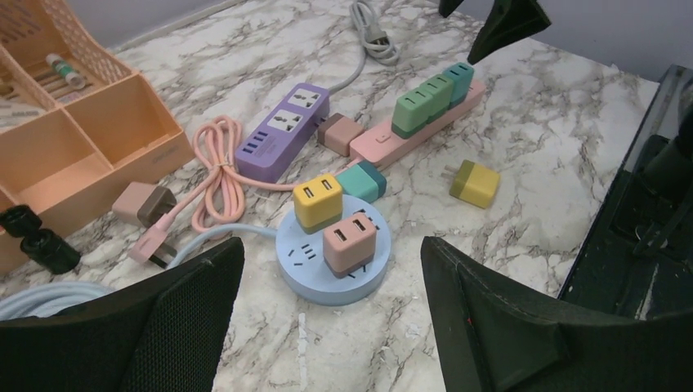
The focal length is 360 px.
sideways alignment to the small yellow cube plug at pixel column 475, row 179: Right: 5.7in.
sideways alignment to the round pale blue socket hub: Left: 0.5in.
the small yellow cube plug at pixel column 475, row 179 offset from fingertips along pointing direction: 7.2in.
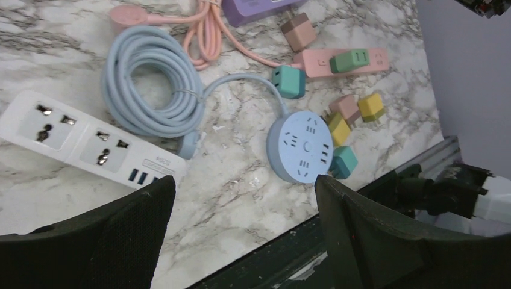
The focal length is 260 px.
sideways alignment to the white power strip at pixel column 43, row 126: Left: 7.0in.
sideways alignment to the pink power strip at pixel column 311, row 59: Right: 3.7in.
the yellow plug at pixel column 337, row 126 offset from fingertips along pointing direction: 8.7in.
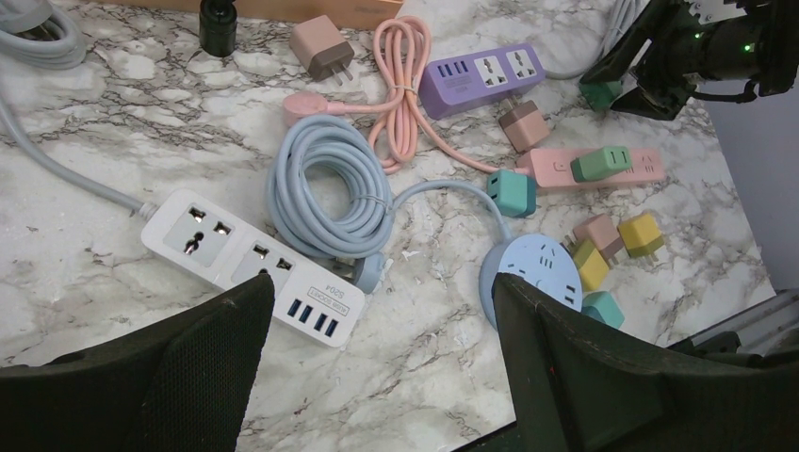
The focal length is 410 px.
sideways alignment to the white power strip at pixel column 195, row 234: Left: 5.2in.
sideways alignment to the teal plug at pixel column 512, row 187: Right: 4.7in.
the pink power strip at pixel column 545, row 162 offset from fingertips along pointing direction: 10.1in.
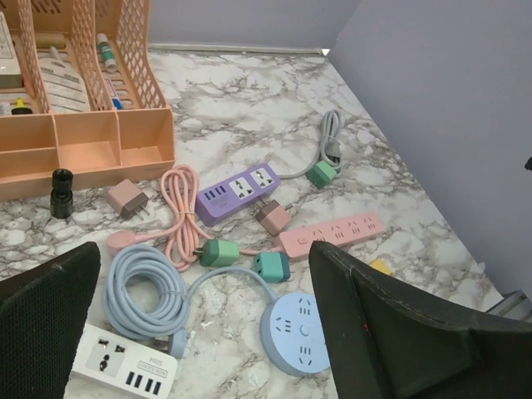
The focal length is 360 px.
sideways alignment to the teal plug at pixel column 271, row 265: Right: 3.2in.
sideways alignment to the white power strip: Left: 4.2in.
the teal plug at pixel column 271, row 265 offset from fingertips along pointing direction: 7.4in.
